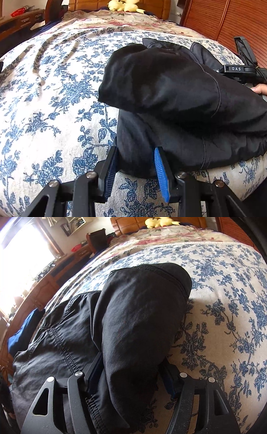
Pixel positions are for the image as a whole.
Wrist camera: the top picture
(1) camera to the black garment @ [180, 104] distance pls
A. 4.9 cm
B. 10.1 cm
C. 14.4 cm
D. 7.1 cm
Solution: B
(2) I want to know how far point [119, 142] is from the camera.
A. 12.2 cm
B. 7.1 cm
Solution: A
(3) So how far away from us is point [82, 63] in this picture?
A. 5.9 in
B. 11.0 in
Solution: B
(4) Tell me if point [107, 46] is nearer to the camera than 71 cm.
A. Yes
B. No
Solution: A
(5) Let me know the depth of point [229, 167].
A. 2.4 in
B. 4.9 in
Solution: B
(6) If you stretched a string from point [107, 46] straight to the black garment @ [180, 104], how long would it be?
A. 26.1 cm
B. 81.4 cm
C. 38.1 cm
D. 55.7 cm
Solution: C
